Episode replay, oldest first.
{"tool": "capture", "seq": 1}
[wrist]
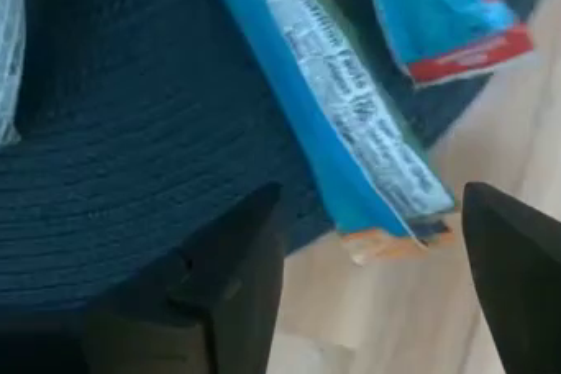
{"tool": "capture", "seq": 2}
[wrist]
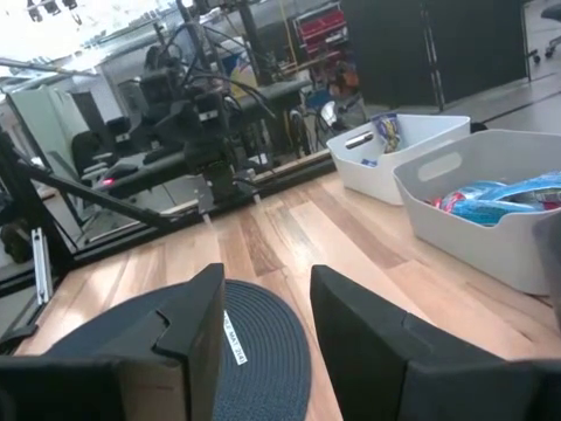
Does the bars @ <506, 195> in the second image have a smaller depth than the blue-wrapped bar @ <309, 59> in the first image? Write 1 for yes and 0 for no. 0
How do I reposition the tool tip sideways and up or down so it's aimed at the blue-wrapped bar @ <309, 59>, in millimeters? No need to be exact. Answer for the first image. left 15, then up 21
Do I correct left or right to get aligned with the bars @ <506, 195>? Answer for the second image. right
